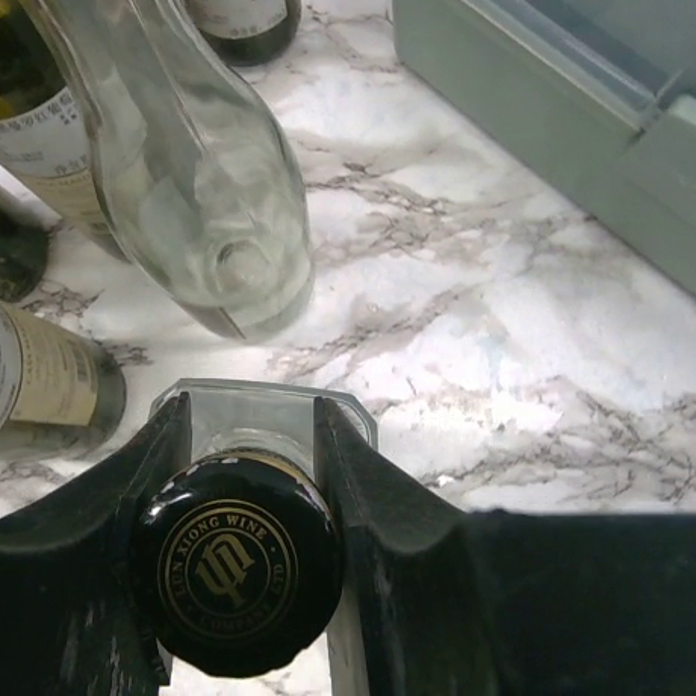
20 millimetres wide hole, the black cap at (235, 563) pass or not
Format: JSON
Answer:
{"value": false}
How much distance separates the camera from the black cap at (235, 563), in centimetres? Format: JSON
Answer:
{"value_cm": 8.4}
